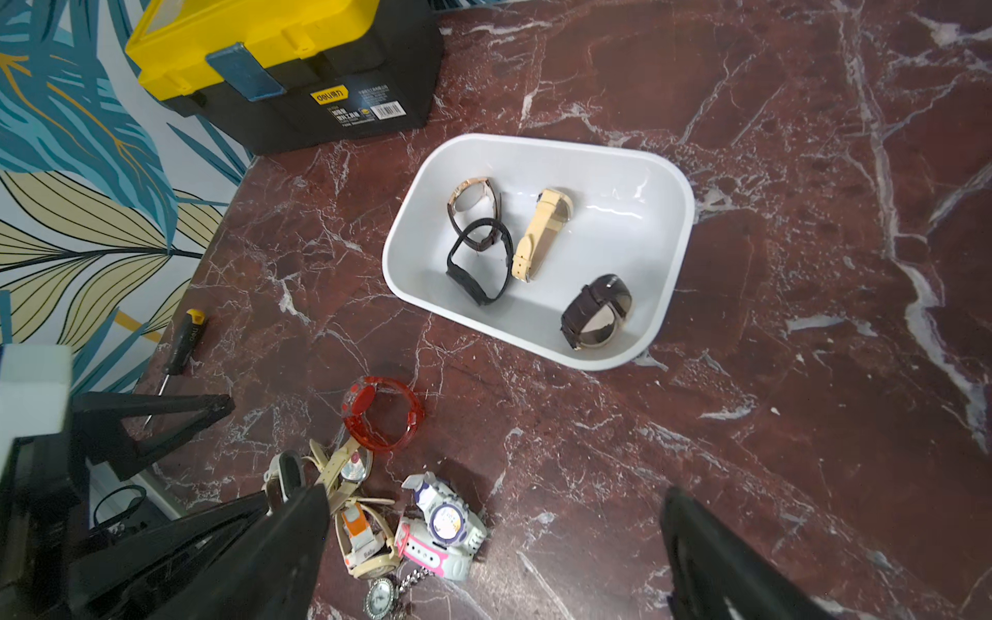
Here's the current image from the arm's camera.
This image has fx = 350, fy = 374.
Sweeping upward from the bottom border of the picture, would the dark brown watch seen at (595, 310) be reached after the gold-cased watch seen at (472, 196)?
Answer:
no
If the arm jogs its gripper a bit to the left in the camera image, does that move it away from or toward the dark brown watch seen at (595, 310)?
Answer:
away from
